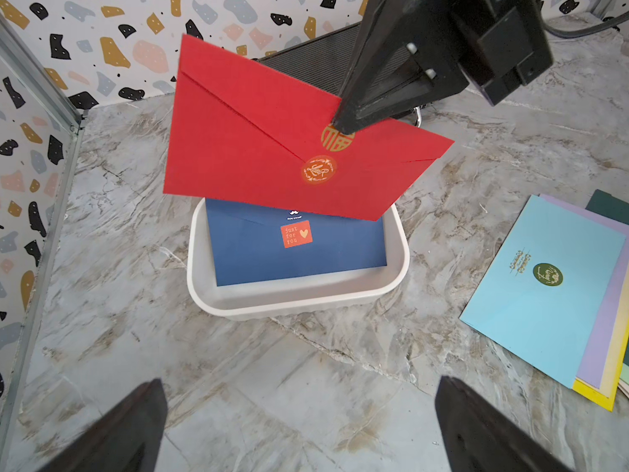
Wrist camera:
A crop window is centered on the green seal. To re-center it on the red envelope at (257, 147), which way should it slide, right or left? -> Left
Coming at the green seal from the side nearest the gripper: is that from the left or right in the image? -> Left
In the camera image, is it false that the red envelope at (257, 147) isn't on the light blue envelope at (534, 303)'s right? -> No
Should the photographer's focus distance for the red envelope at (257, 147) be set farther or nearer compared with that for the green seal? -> Nearer
